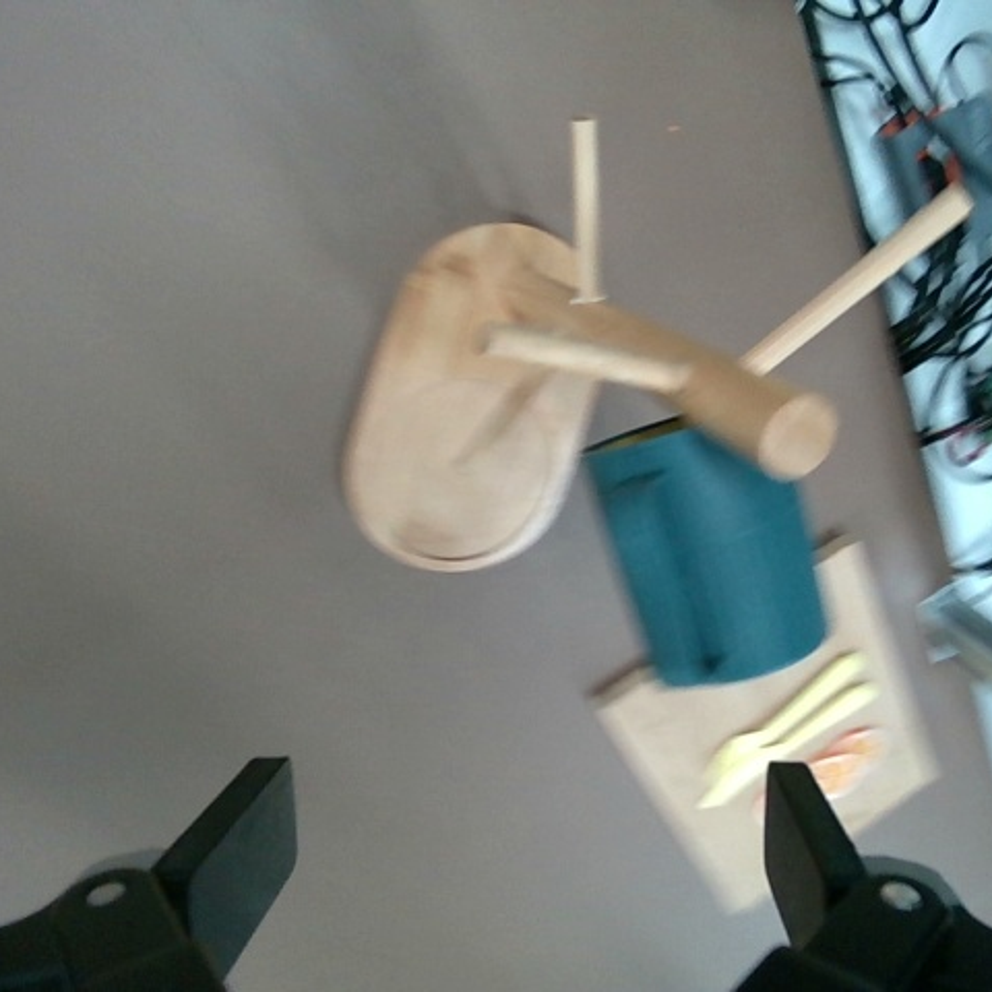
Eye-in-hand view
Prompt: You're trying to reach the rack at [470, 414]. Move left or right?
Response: left

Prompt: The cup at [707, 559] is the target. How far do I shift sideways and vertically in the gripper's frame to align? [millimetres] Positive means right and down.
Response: 55, -33

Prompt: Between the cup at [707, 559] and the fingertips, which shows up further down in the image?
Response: the fingertips

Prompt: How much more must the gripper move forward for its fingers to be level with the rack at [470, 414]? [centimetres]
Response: 32.7

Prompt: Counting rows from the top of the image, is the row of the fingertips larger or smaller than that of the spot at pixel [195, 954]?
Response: smaller

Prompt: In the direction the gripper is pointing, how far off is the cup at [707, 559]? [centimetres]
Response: 11.7

